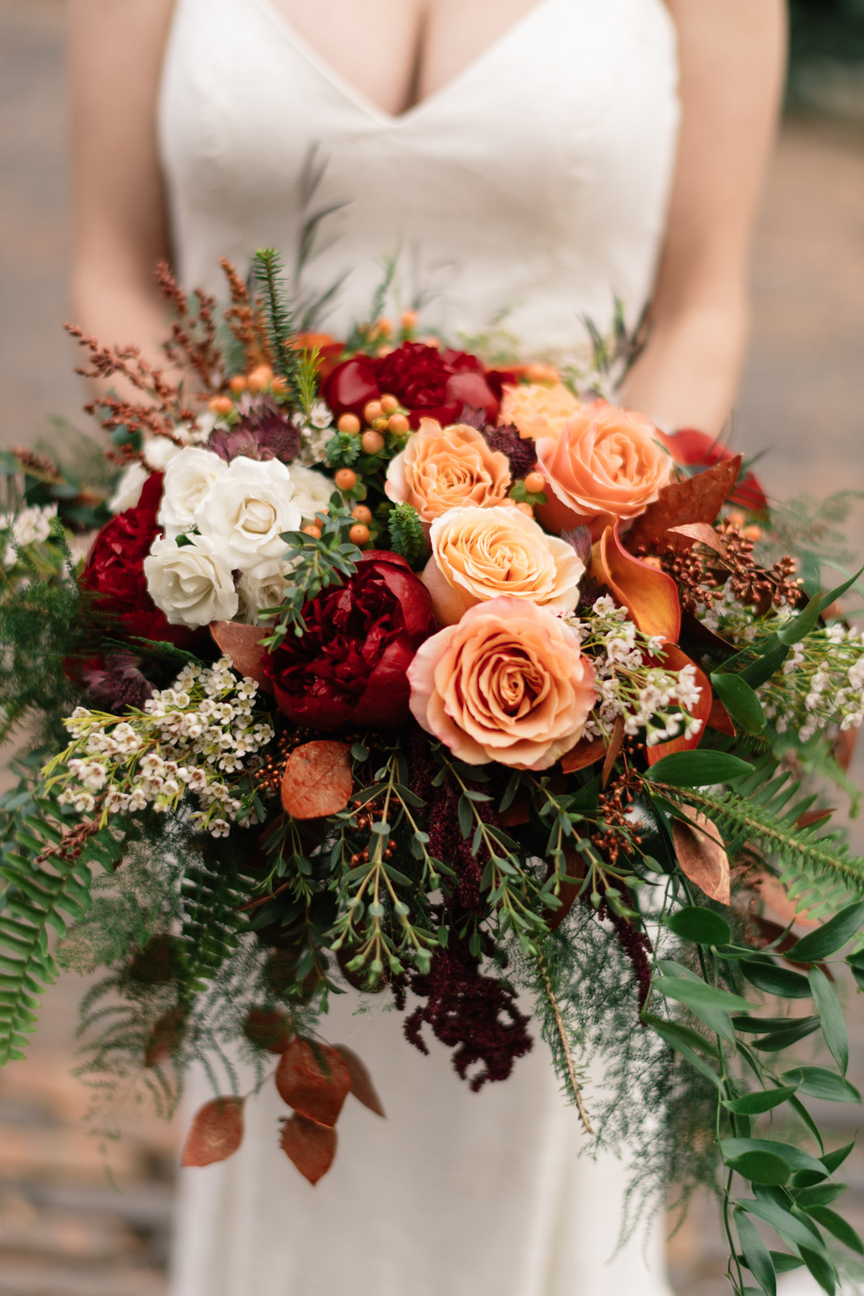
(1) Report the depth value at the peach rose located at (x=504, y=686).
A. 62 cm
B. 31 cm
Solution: A. 62 cm
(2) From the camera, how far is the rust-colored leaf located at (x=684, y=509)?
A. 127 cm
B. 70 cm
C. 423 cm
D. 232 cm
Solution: B. 70 cm
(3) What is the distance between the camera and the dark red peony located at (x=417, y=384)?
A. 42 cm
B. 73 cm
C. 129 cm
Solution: B. 73 cm
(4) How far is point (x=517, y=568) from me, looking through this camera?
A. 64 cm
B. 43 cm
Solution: A. 64 cm
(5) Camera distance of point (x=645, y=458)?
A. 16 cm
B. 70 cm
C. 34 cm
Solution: B. 70 cm
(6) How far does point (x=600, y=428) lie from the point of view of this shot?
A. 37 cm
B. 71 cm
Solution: B. 71 cm
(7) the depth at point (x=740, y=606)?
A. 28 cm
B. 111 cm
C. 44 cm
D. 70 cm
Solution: D. 70 cm
